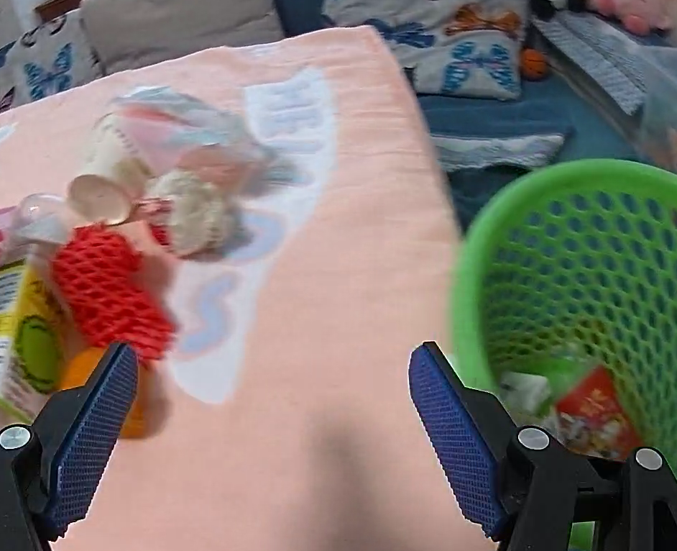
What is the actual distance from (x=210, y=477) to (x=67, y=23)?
150.7 centimetres

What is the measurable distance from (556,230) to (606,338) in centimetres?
15.7

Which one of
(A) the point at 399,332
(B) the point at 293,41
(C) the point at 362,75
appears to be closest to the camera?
(A) the point at 399,332

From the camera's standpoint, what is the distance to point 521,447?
0.076 m

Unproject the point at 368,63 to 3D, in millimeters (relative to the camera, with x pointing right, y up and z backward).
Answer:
(39, 236, -459)

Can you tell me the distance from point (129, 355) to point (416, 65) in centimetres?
110.7

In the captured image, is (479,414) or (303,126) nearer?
(479,414)

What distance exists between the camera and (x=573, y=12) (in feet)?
3.019

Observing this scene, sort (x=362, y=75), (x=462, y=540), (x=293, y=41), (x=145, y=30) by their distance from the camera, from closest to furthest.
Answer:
(x=462, y=540), (x=362, y=75), (x=293, y=41), (x=145, y=30)

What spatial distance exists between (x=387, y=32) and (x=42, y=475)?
4.018 ft

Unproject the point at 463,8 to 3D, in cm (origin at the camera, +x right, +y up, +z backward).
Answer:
(36.4, 70.2, -100.9)

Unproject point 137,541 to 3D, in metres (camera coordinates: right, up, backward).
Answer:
(-0.083, -0.122, -0.157)

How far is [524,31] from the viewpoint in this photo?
1.044m

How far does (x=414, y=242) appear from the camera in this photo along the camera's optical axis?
26.3 cm

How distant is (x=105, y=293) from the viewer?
223 millimetres

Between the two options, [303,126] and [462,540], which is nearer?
[462,540]

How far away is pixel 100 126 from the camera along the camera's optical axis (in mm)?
315

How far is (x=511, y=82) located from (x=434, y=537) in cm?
108.9

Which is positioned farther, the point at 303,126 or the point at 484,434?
the point at 303,126

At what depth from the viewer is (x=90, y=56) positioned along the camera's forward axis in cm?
114.2

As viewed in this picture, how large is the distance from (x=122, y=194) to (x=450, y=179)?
0.621 meters

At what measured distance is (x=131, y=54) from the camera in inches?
44.08

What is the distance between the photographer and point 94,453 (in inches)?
3.07
